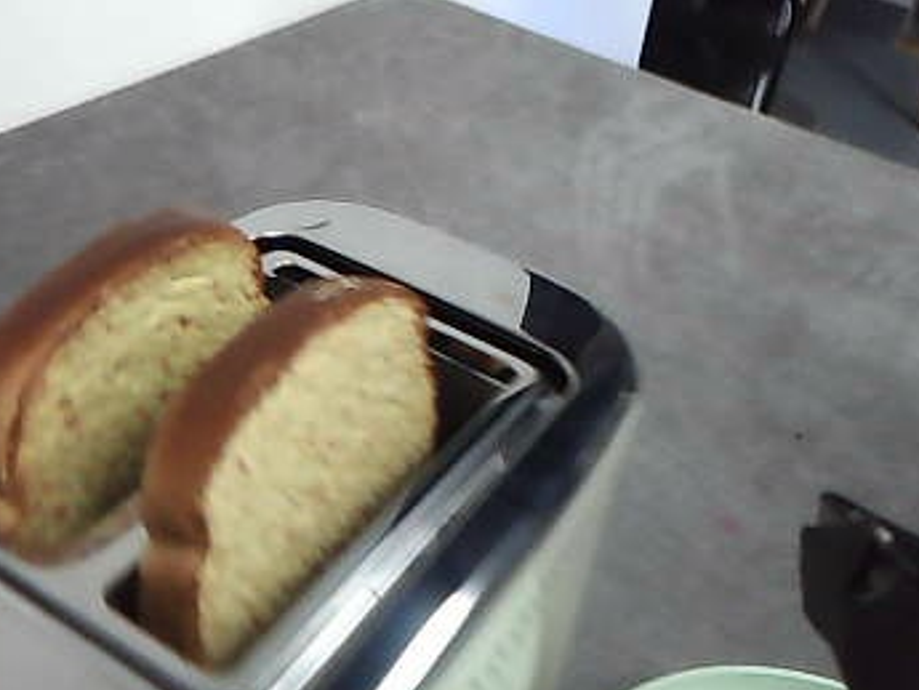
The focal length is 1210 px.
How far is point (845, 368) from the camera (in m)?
0.707
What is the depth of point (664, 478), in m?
0.612
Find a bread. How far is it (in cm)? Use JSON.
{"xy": [305, 424], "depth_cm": 29.6}
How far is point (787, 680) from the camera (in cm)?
48.3
